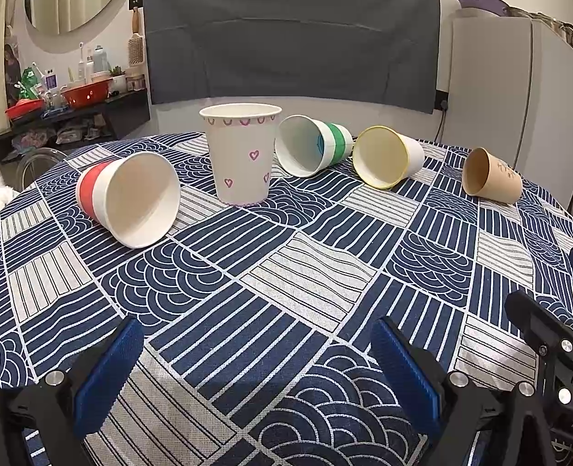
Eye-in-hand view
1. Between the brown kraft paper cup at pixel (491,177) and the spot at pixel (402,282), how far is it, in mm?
approximately 236 mm
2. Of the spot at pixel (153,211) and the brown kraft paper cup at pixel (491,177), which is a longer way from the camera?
the brown kraft paper cup at pixel (491,177)
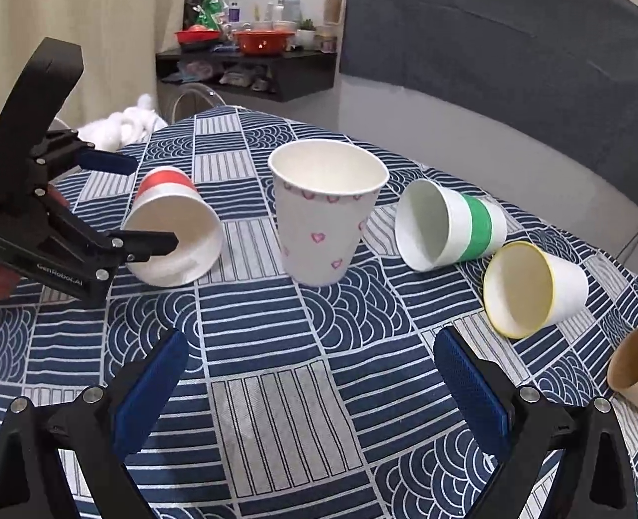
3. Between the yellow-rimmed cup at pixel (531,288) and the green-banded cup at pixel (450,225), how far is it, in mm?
approximately 82 mm
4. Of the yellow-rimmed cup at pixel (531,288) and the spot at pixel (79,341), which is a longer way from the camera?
the yellow-rimmed cup at pixel (531,288)
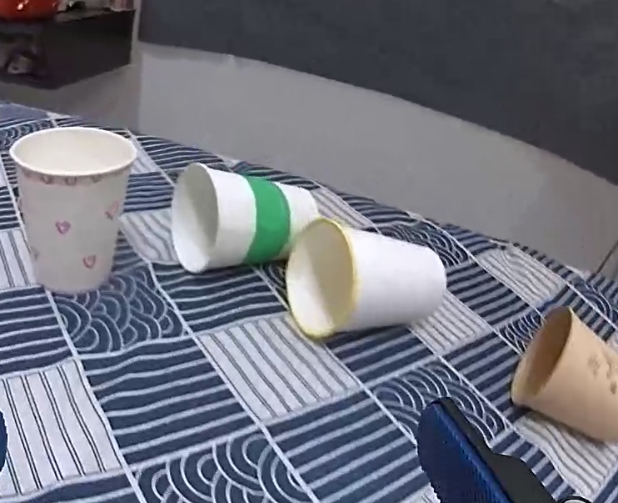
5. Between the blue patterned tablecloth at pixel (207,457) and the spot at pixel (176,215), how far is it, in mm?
approximately 195 mm
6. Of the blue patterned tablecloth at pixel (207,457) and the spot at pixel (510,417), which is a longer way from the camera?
the spot at pixel (510,417)
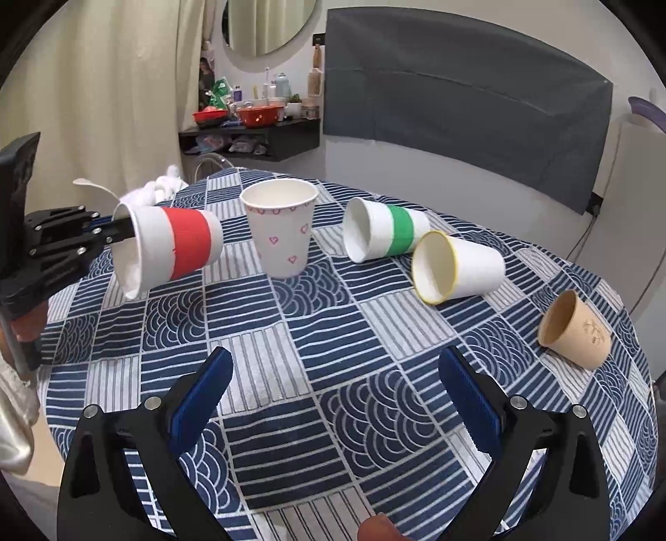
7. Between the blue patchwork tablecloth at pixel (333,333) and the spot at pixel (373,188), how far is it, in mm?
approximately 934 mm
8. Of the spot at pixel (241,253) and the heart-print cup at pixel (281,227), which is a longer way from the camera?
the spot at pixel (241,253)
